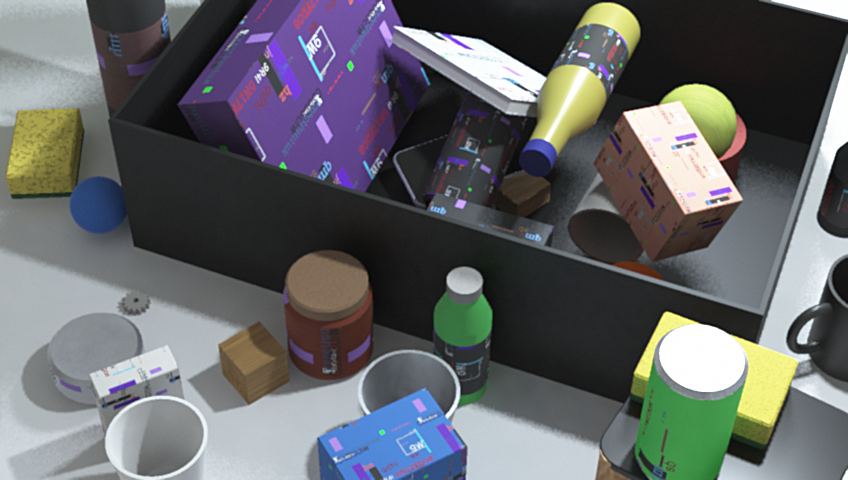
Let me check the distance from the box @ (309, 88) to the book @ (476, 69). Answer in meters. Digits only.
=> 0.16
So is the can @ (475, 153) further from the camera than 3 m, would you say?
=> Nope.
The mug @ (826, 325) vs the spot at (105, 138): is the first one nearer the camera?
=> Yep.
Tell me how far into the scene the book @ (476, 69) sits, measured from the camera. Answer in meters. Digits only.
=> 1.42
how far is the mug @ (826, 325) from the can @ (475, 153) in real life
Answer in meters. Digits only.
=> 0.36
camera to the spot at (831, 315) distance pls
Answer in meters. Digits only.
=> 1.30
